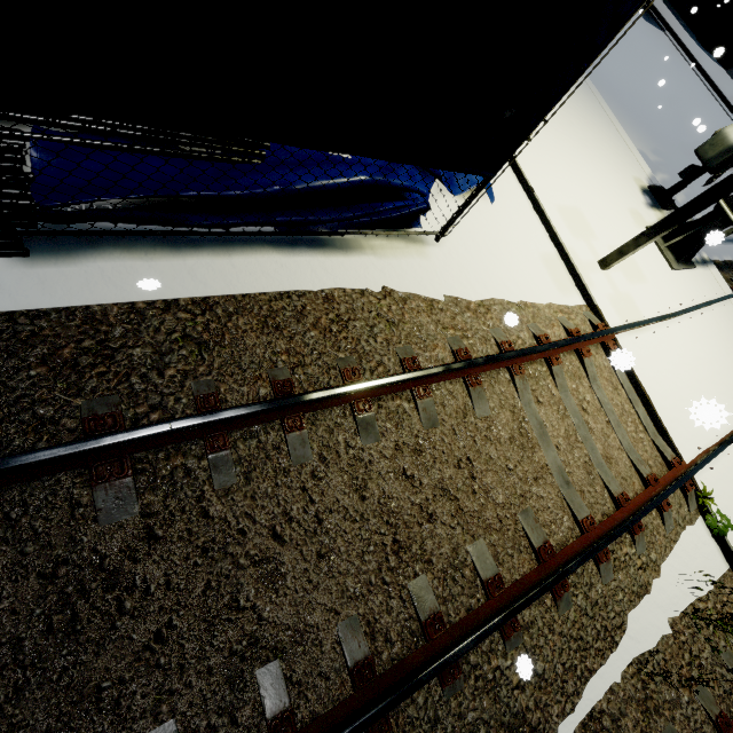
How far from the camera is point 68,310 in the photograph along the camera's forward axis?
107 inches

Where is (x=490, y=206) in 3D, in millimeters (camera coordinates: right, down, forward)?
(1938, -2491, 5715)

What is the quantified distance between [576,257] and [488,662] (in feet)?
18.6

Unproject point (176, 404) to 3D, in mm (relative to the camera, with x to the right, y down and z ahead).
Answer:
(-1376, 278, 2660)

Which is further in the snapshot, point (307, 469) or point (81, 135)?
point (81, 135)

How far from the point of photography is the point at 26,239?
2805 mm

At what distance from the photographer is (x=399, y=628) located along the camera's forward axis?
2.73 meters

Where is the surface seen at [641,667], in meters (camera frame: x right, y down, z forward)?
(2.74, 2.99, 3.64)

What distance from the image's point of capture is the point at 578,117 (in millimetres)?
8461

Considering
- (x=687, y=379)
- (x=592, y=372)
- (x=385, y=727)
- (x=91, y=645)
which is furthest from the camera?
(x=687, y=379)

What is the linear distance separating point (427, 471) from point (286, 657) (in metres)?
1.73

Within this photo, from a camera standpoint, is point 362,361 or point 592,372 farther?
point 592,372

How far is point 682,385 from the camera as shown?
5781mm

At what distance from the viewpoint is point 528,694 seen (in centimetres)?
301

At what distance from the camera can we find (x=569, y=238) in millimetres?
6078

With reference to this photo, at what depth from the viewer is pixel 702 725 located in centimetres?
356

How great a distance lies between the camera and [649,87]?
44.5 ft

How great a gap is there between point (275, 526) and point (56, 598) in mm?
1240

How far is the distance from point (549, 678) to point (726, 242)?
12.9m

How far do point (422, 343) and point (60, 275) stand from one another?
10.4 ft

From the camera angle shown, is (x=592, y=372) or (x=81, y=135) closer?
(x=81, y=135)

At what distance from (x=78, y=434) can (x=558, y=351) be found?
16.5 feet

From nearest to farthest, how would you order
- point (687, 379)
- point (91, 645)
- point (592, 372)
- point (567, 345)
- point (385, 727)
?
1. point (91, 645)
2. point (385, 727)
3. point (567, 345)
4. point (592, 372)
5. point (687, 379)
